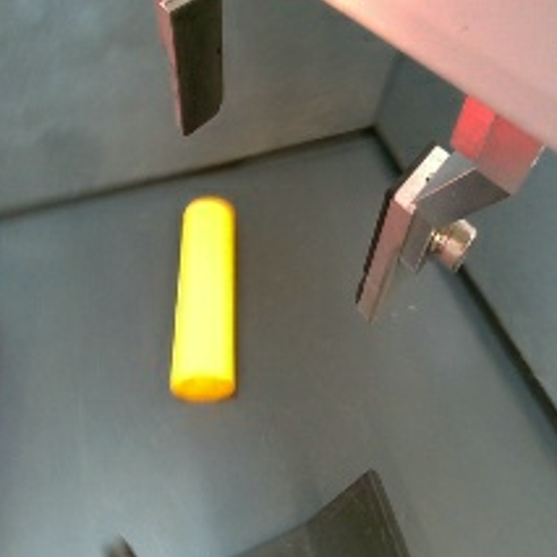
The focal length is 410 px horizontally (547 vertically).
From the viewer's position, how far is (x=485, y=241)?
10.85 inches

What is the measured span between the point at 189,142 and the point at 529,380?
0.836 feet

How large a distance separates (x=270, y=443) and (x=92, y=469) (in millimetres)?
93

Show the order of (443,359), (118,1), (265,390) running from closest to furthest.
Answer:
(265,390) → (443,359) → (118,1)

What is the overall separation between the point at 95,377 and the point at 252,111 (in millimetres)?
186

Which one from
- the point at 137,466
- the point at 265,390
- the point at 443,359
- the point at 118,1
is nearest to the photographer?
the point at 137,466

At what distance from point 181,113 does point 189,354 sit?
0.317 feet

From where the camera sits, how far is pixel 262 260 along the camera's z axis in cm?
28.1

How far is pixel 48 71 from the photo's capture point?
0.272 meters

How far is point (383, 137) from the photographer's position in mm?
345

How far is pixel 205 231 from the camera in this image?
0.257 m

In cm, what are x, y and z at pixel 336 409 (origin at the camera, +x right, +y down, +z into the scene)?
(3.2, 5.5, 23.3)

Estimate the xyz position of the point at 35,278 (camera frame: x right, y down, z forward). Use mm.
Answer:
(-160, 0, 258)

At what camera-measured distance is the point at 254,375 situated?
23.9 cm

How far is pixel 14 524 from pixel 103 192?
17.4cm

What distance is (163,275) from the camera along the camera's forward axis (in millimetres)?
268

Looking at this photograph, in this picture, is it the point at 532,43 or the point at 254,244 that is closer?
the point at 532,43

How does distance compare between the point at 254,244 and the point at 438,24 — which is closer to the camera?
the point at 438,24

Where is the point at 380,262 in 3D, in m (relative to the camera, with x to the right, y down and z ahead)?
(0.029, -0.003, 0.119)

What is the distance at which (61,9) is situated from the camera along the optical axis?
0.885 feet

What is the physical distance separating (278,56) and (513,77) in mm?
278

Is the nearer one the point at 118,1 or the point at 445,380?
the point at 445,380

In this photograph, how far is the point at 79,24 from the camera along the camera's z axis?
0.899 ft
